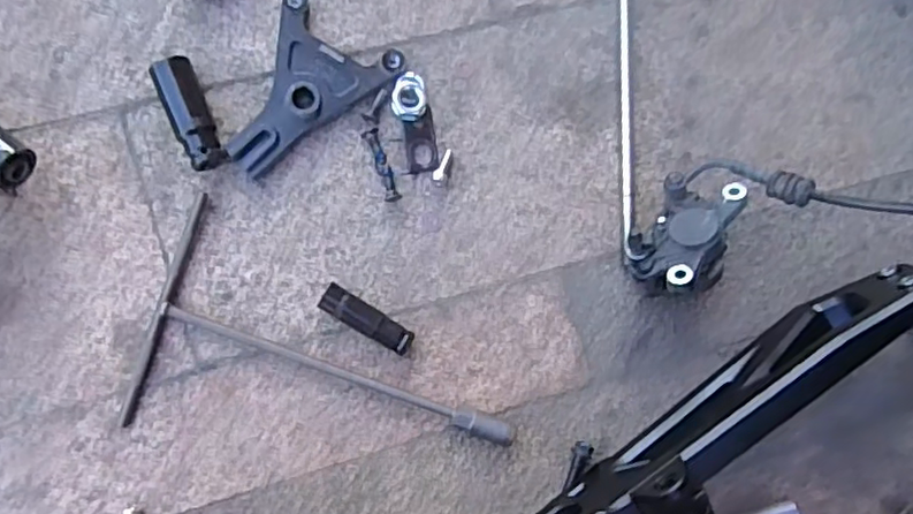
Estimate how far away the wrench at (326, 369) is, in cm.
54.6
